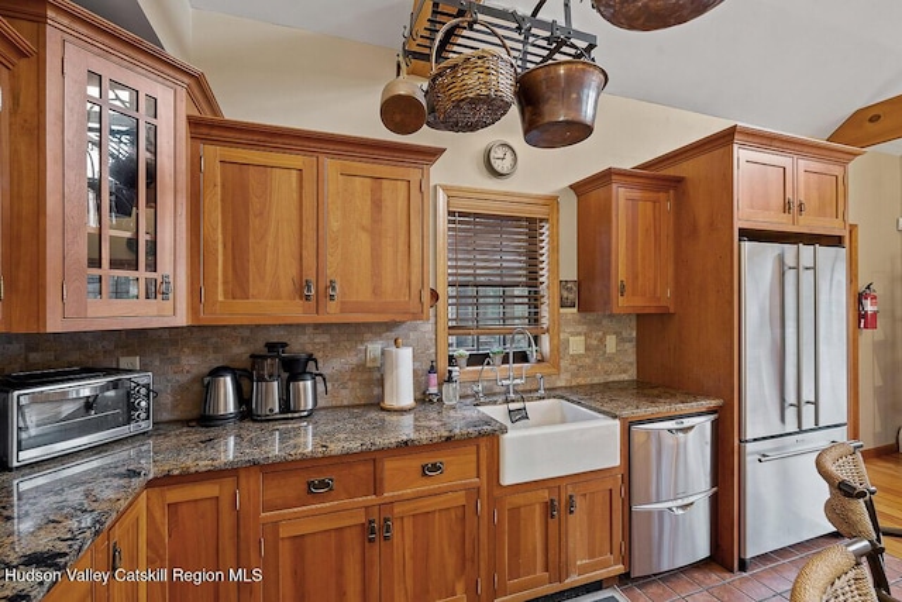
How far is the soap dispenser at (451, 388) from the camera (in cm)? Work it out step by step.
Opposite edges: (450, 367), (450, 406)
Actual span ≈ 21.4 cm
Span in pixels = 406 - 367 = 39 px
Focal length ≈ 440 px
Depth = focal length × actual span / span in pixels = 440 × 21.4 / 39 = 241.4 cm
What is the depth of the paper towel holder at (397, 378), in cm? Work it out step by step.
Opposite edges: (398, 337), (397, 411)
Actual span ≈ 37.4 cm
Span in pixels = √((398 - 397)² + (411 - 337)²) = 74 px
Depth = focal length × actual span / span in pixels = 440 × 37.4 / 74 = 222.4 cm
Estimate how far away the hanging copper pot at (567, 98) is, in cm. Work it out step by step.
Opposite edges: (517, 83), (607, 83)
Actual span ≈ 26.2 cm
Span in pixels = 607 - 517 = 90 px
Depth = focal length × actual span / span in pixels = 440 × 26.2 / 90 = 128.1 cm
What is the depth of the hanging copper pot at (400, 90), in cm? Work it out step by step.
Opposite edges: (399, 53), (399, 135)
Actual span ≈ 29.6 cm
Span in pixels = 135 - 53 = 82 px
Depth = focal length × actual span / span in pixels = 440 × 29.6 / 82 = 158.8 cm
